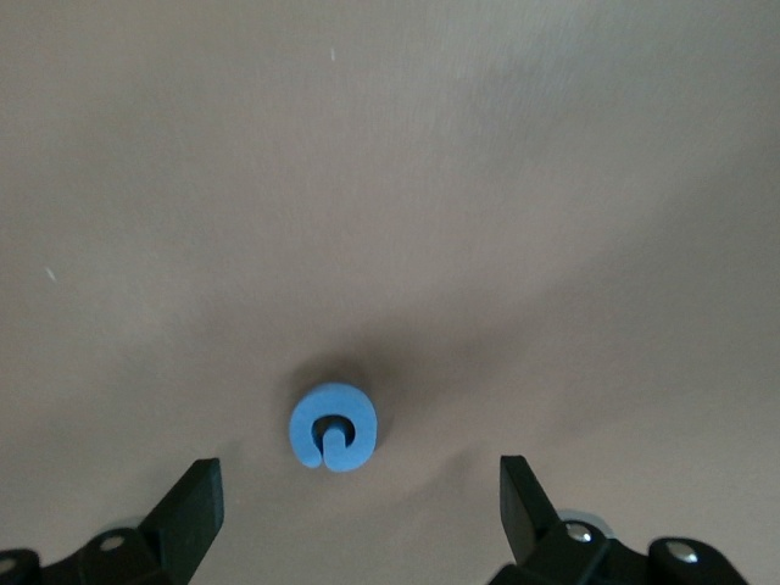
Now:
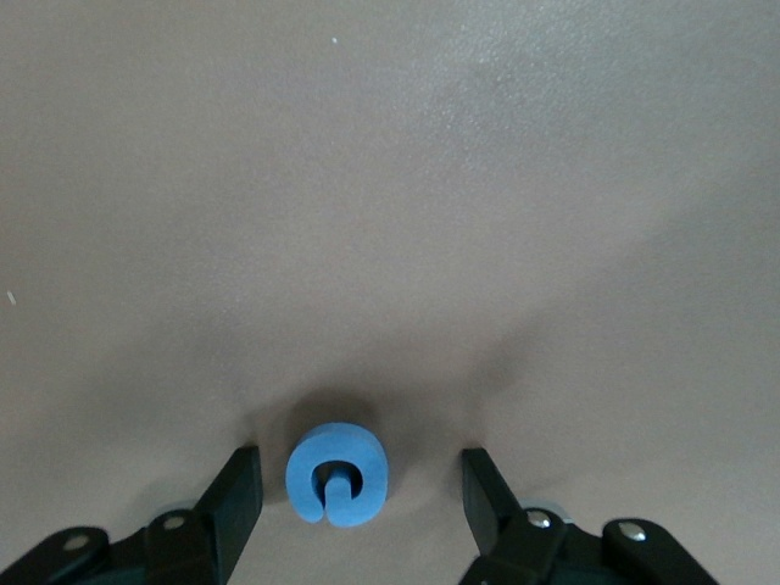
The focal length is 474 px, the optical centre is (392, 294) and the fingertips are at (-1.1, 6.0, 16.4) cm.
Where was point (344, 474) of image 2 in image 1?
[339, 426]
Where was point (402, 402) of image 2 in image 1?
[394, 365]
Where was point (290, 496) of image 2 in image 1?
[293, 446]
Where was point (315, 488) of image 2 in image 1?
[314, 438]
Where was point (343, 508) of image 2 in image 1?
[338, 456]
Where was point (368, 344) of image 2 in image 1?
[362, 316]
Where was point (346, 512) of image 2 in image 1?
[341, 459]
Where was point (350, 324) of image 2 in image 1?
[345, 299]
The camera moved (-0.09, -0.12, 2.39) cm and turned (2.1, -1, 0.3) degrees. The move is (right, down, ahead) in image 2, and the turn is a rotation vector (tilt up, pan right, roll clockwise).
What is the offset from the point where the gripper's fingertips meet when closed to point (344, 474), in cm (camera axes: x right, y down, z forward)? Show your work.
Same point in image 1: (339, 426)
Lens distortion: small
Without the rotation = (339, 426) rotated by (-2.1, 1, -0.3) degrees = (348, 445)
Shift in y = 445 - 474 = -29 px
Pixels from centre = 445 - 294 = 151 px
Depth = (focal length * move down - pixels from centre * move ahead) / shift = (474 * (-0.12) - 151 * 2.39) / (-29) = (-56.88 - 360.89) / (-29) = -417.77 / (-29) = 14.4 cm
Right of the camera = (x - centre x) * depth / focal length = (344 - 392) * 14.4 / 474 = -1.5 cm
Down from the camera = (y - centre y) * depth / focal length = (474 - 294) * 14.4 / 474 = 5.5 cm
From the fingertips = (right, down, depth) - fingertips = (-1.5, 5.5, 14.4) - (-1.1, 6.0, 16.4) = (-0.4, -0.5, -2.0) cm
If I closed now, would that point be between the fingertips? yes
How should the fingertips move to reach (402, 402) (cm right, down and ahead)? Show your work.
Same point in image 1: (394, 365)
Lens distortion: small
Without the rotation = (394, 365) rotated by (-2.1, 1, -0.3) degrees = (403, 383)
Shift in y = 383 - 402 = -19 px
Pixels from centre = 383 - 294 = 89 px
Depth = (focal length * move down - pixels from centre * move ahead) / shift = (474 * (-0.12) - 89 * 2.39) / (-19) = (-56.88 - 212.71) / (-19) = -269.59 / (-19) = 14.2 cm
Right of the camera = (x - centre x) * depth / focal length = (402 - 392) * 14.2 / 474 = 0.3 cm
Down from the camera = (y - centre y) * depth / focal length = (402 - 294) * 14.2 / 474 = 3.2 cm
From the fingertips = (right, down, depth) - fingertips = (0.3, 3.2, 14.2) - (-1.1, 6.0, 16.4) = (1.4, -2.8, -2.2) cm
If I closed now, would that point be between the fingertips? no
